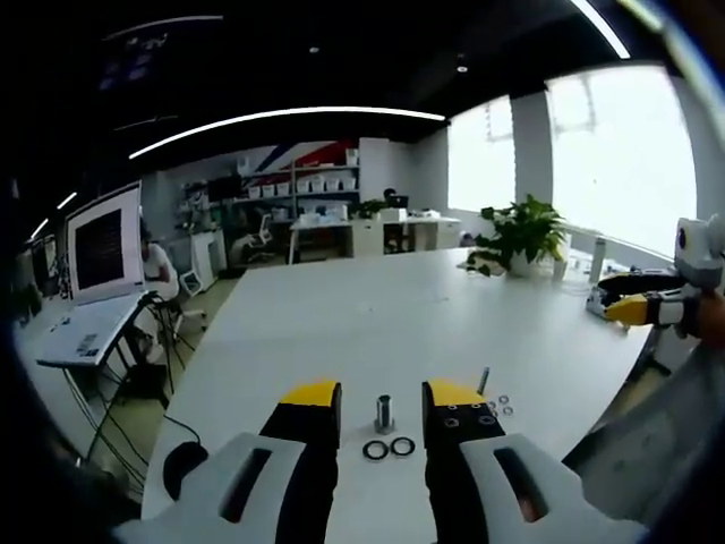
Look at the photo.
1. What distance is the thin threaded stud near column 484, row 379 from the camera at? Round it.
1 ft
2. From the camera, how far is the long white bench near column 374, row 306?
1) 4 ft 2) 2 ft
2
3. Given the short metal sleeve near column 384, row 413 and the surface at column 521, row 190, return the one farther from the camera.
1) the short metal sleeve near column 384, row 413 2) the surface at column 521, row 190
2
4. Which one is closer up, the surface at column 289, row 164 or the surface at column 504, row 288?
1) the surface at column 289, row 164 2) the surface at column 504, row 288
2
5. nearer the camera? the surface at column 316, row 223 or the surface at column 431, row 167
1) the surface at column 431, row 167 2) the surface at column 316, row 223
2
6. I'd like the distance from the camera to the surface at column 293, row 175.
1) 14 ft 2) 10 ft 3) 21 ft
1
